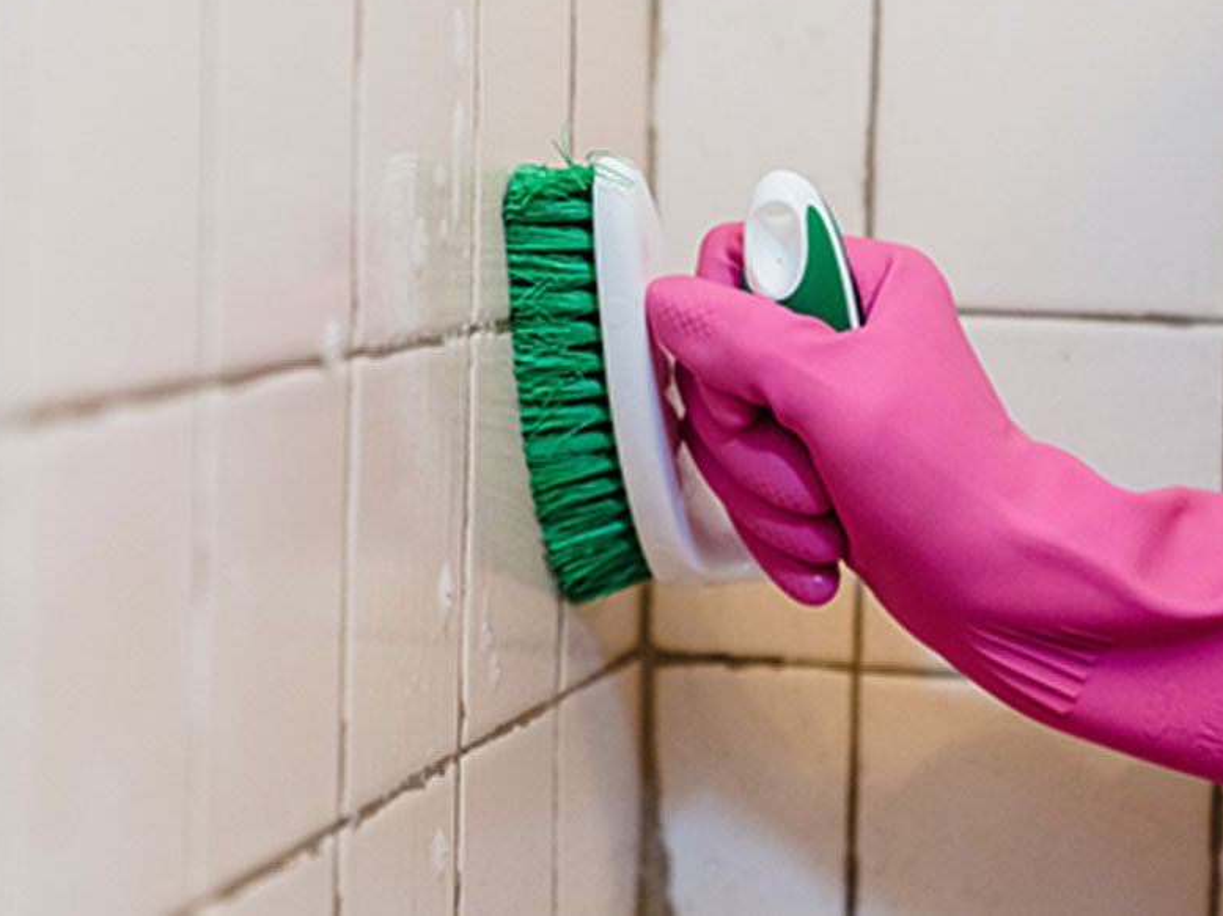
**What's the distance from my viewpoint to the green bristles in meters? Answer in JSON.**
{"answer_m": 0.945}

**how long is the white ceramic tile at (x=274, y=616)
[meters] Answer in JSON.**
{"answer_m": 0.132}

**how big is the green bristles lengthwise
[meters] Answer in JSON.**
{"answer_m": 0.145}

